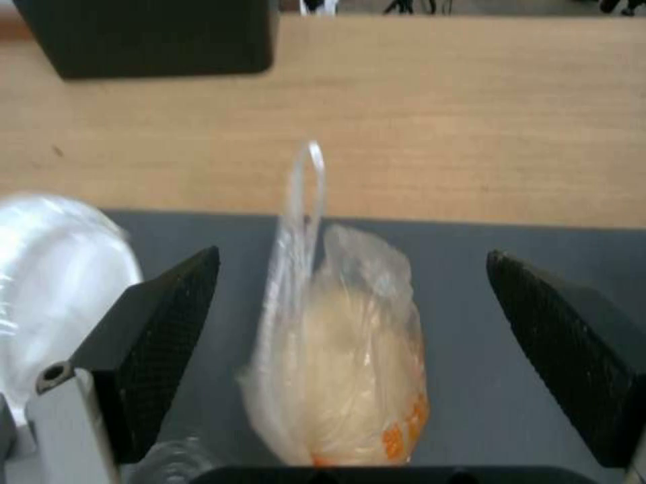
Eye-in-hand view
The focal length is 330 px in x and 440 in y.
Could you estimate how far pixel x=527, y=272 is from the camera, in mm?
100

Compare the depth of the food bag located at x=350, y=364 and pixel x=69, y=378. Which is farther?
food bag located at x=350, y=364

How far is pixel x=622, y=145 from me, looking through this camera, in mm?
262

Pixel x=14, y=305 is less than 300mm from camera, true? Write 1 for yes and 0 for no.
1

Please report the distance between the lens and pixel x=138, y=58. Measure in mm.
304

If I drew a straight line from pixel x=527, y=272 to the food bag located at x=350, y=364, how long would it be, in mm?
63

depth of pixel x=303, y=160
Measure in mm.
255

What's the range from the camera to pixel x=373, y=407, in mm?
124

